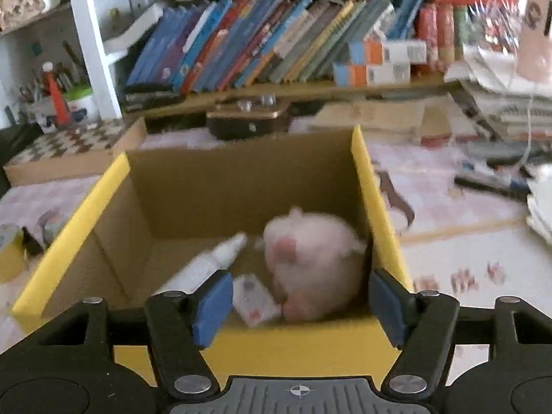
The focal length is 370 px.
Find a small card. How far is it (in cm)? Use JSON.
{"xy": [254, 304], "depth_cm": 30.1}
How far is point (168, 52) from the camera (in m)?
0.686
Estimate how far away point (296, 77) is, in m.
0.725
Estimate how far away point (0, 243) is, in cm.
36.8
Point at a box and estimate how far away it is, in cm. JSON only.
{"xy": [70, 237], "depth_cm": 24.3}
